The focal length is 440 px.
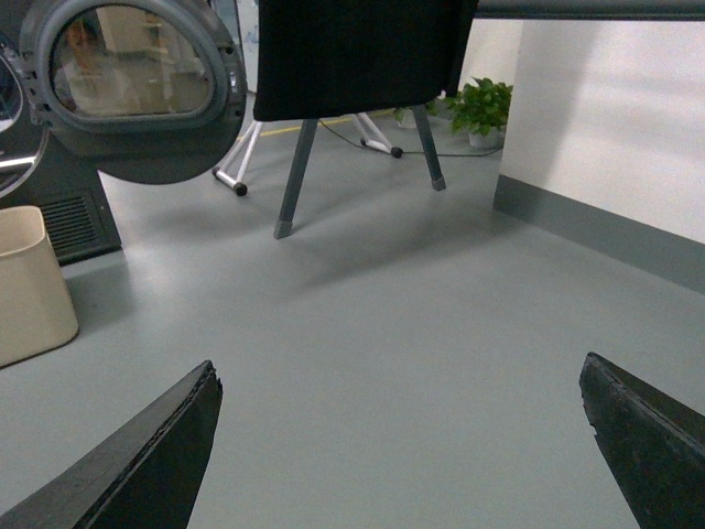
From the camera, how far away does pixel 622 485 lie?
0.280 feet

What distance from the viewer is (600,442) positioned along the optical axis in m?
0.093

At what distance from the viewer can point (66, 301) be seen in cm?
92.7

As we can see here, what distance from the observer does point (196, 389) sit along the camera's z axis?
0.287ft

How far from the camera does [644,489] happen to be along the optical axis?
0.263 ft

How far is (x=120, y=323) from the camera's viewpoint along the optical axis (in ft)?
3.159

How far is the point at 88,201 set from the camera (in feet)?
3.776

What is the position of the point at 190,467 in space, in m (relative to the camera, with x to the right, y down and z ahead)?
(-0.032, 0.039, 0.085)

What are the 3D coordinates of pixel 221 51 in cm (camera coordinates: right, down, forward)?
(-26.0, -43.3, 86.4)

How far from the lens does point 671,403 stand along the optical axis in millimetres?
80

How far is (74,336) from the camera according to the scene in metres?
0.938
